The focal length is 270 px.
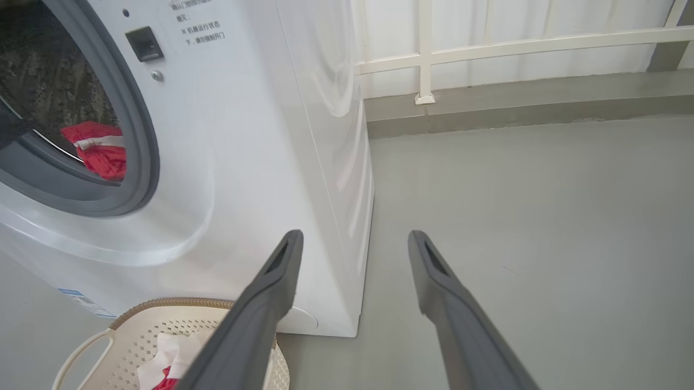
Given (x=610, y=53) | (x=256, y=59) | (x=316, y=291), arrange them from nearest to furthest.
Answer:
(x=256, y=59) < (x=316, y=291) < (x=610, y=53)

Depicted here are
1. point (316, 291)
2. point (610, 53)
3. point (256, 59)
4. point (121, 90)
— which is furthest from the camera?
point (610, 53)

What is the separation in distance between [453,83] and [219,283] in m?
1.10

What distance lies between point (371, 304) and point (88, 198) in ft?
1.52

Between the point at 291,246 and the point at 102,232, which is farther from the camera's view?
the point at 102,232

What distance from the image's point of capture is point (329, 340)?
1.510 ft

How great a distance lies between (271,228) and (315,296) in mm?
132

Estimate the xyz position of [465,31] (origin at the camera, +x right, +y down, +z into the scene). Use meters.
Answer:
(0.419, -0.570, 0.923)

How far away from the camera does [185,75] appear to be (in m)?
0.20

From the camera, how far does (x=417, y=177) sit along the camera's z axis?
777mm

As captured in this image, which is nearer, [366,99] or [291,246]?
[291,246]

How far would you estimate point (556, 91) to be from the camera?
2.974 ft

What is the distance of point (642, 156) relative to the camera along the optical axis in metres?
0.66

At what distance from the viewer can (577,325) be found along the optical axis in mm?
403

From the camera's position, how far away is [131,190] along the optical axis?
29.8 centimetres

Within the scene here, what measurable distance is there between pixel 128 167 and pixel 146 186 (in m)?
0.03

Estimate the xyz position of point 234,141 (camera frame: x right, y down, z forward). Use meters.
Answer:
(-0.091, -0.043, 0.219)

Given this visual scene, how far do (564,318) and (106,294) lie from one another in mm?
784

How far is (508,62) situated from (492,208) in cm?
71.2

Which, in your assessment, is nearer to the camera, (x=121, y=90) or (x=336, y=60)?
(x=121, y=90)

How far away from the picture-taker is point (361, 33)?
940mm

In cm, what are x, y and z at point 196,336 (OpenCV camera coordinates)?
(-22.5, 21.6, 39.5)

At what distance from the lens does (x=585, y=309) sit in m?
0.42
